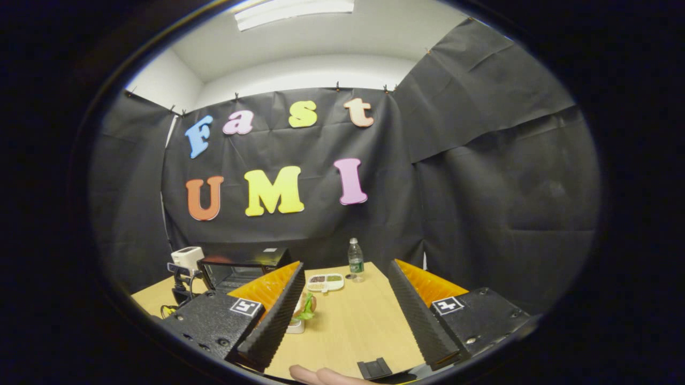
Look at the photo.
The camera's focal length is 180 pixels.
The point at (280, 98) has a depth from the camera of 1.021 m.
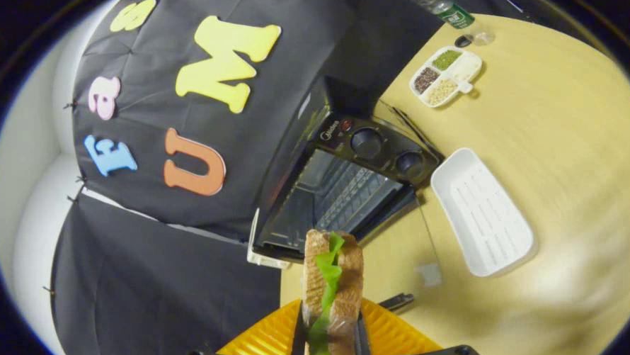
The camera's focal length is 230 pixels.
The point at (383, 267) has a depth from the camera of 0.338 m.
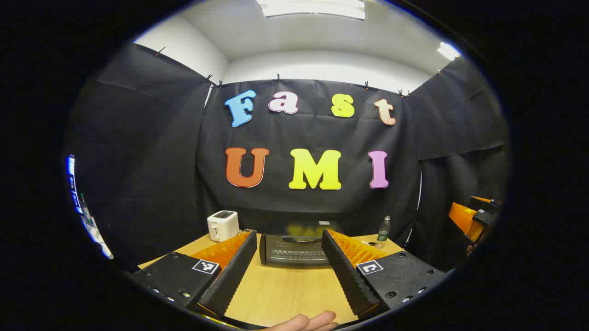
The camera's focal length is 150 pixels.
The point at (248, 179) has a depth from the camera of 0.903 m.
